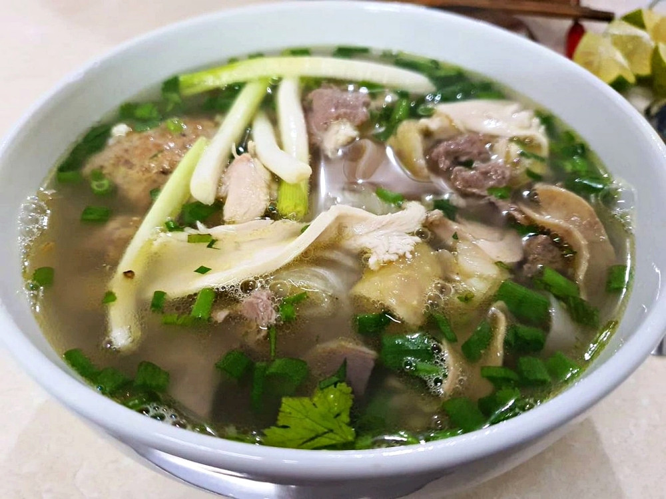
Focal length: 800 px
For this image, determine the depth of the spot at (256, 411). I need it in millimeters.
207

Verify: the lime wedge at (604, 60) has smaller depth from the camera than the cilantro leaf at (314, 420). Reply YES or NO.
NO.

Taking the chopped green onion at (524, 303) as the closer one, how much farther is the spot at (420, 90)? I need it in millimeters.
75

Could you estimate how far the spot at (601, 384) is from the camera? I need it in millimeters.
181

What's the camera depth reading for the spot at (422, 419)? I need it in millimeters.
206

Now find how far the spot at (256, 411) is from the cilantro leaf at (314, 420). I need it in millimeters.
19

